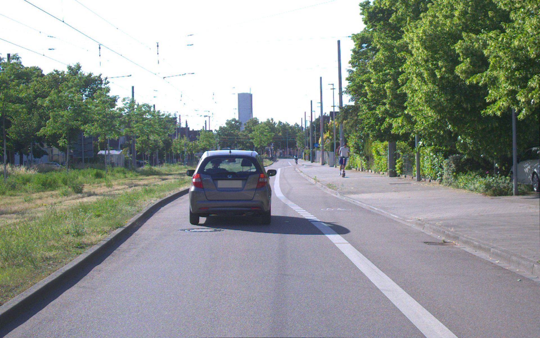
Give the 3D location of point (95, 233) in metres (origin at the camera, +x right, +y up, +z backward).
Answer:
(-2.81, -1.09, -15.65)

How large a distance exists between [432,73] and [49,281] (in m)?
21.6

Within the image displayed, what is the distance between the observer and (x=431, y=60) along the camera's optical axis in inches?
1171

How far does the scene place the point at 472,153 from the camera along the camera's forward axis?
32705mm

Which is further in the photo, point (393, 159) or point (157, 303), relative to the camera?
point (393, 159)

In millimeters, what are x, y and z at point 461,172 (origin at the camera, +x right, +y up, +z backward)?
(6934, -246, -34609)

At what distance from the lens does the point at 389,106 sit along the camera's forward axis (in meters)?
39.0

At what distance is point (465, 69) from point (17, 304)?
2087cm

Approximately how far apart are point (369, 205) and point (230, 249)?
1269 centimetres

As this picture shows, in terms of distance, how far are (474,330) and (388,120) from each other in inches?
1469

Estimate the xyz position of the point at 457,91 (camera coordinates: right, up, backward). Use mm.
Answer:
(5728, 2207, -29112)

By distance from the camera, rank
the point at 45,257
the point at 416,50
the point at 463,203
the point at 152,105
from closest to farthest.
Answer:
the point at 45,257, the point at 463,203, the point at 416,50, the point at 152,105

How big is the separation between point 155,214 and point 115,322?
13.6 metres

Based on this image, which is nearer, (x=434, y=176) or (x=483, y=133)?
(x=483, y=133)

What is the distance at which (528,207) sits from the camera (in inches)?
921

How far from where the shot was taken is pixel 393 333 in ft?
26.3

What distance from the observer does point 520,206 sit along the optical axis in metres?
23.7

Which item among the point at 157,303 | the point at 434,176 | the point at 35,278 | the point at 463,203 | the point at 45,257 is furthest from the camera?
the point at 434,176

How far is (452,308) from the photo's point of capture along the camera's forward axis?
935cm

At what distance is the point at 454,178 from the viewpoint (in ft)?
117

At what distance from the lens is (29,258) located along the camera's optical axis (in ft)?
39.2

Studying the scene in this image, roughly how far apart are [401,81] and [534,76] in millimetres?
16801

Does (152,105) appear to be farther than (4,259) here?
Yes
